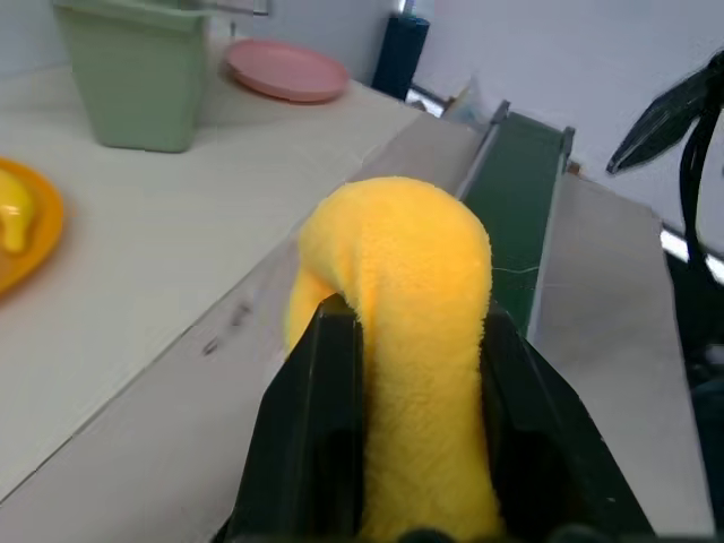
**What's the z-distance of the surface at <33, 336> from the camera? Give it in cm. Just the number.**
29.2

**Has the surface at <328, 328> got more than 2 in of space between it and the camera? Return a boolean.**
true

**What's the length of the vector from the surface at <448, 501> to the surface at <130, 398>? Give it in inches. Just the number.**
10.6

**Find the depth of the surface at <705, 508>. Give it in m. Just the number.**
0.312

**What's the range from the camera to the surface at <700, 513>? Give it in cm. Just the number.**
30.9

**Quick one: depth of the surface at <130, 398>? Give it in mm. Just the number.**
278

